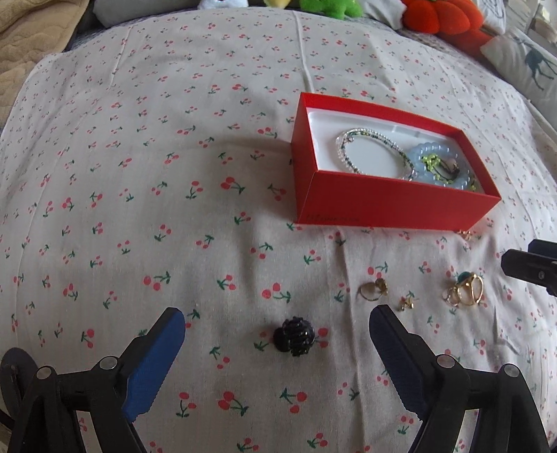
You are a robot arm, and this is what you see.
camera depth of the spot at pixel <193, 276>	0.159 meters
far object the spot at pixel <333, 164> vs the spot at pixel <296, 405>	the spot at pixel <333, 164>
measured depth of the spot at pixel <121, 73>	0.289 meters
